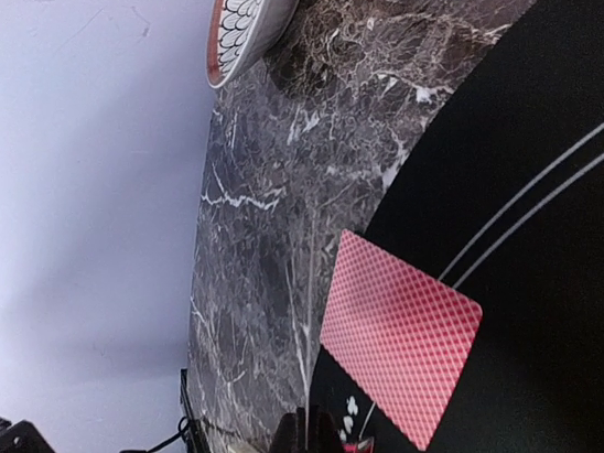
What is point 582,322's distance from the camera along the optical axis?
3.00 inches

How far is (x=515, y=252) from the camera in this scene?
9.8 cm

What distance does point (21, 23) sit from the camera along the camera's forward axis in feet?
1.237

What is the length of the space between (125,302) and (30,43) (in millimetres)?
426

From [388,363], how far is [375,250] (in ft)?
0.156

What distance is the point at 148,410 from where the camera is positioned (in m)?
0.636

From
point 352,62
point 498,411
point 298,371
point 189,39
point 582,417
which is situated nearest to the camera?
point 582,417

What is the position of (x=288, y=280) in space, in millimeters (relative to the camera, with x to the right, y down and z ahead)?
(-9, 35, 242)

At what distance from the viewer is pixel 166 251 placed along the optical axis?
563 mm

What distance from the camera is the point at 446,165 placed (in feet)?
0.407

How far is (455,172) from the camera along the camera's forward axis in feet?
0.395

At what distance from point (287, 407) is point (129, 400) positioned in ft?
1.763

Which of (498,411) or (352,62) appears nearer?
(498,411)

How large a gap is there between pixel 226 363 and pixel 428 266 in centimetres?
29.9

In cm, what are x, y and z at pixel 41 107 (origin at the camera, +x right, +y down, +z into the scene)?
(-36.8, -17.0, 42.9)

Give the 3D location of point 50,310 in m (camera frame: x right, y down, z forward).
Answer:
(-0.410, 0.133, 0.510)

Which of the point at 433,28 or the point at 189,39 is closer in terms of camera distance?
the point at 433,28

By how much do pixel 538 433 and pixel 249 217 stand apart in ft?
0.883

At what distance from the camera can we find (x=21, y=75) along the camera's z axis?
401 mm

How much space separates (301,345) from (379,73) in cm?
15.9

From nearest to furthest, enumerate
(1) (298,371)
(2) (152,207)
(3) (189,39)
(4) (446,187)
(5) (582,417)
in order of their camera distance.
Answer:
(5) (582,417), (4) (446,187), (1) (298,371), (3) (189,39), (2) (152,207)

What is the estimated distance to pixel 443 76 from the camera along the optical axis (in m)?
0.128

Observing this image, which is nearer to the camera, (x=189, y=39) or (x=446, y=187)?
(x=446, y=187)
